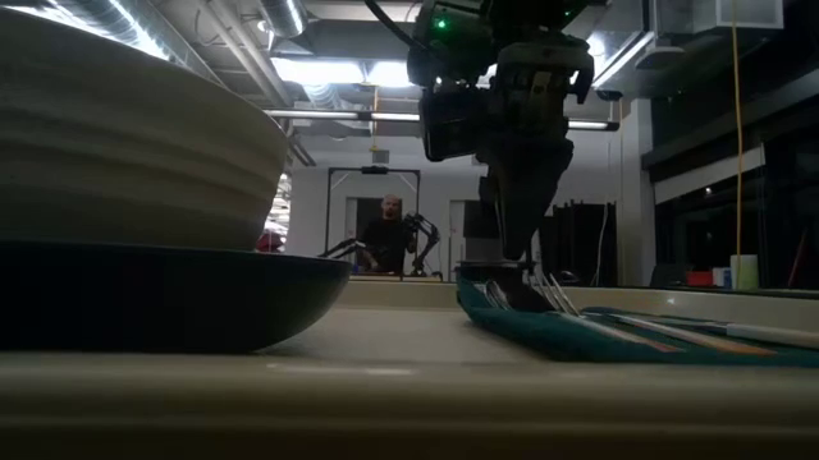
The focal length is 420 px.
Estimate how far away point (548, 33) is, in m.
0.347
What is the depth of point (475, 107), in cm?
31.6
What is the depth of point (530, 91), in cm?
26.5
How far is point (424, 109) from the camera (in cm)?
31.8
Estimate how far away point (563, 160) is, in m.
0.280
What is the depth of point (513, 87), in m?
0.274
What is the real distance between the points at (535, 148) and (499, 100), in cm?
5.4
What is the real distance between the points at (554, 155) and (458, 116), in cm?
7.7
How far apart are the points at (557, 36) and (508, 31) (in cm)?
4.1
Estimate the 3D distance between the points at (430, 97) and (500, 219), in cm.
10.4
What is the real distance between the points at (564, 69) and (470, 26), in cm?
13.5
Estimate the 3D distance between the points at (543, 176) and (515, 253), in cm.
5.5
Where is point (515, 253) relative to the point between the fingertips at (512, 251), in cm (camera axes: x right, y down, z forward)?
0.3, 0.2, 0.6
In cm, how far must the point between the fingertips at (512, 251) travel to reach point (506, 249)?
0.8
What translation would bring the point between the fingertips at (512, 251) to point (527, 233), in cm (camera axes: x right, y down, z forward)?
0.8, -1.2, -0.8
